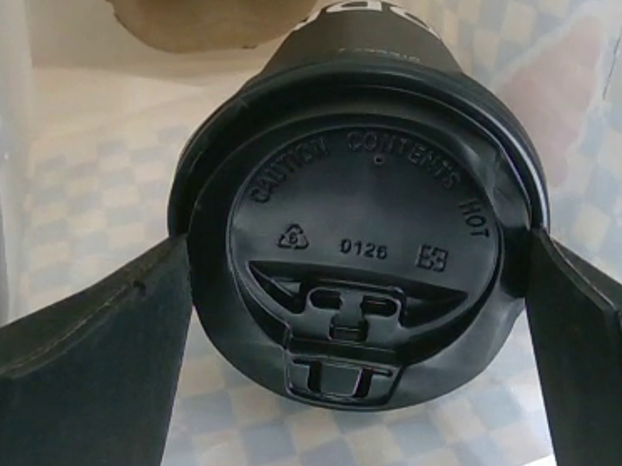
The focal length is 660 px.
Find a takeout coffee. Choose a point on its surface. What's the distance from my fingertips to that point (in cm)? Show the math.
Where the fingertips would meet: at (360, 245), depth ≈ 14.9 cm
Takeout coffee: at (363, 191), depth ≈ 13.7 cm
Ahead = object depth - fingertip depth = 13.7 - 14.9 = -1.2 cm
Right of the fingertips ≈ 0.1 cm
Down from the fingertips ≈ -1.3 cm
Total distance = sqrt(ahead^2 + right^2 + down^2) = sqrt((-1.2)^2 + 0.1^2 + (-1.3)^2) = 1.8 cm
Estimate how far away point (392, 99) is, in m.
0.133
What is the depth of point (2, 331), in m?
0.089
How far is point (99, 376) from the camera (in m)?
0.093
